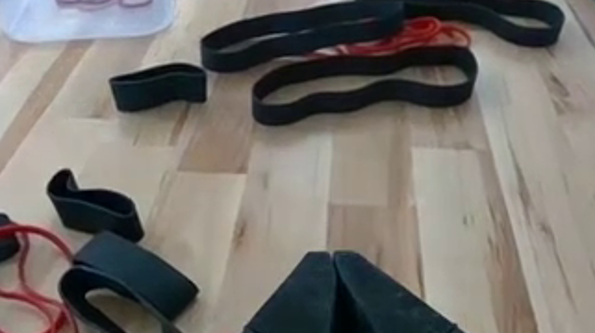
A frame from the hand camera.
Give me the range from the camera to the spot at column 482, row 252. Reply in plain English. Along the camera's viewing axis, the spot at column 482, row 252 is 0.275 metres out.
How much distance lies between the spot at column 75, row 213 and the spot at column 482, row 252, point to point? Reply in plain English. A straight line from the spot at column 75, row 213 to the spot at column 482, row 252 would be 0.190 metres long.
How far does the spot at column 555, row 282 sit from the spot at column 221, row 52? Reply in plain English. The segment joining the spot at column 221, row 52 and the spot at column 555, row 282 has a length of 0.242 metres.
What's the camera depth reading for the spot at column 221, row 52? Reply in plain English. The estimated depth of the spot at column 221, row 52 from the camera is 0.392 metres.
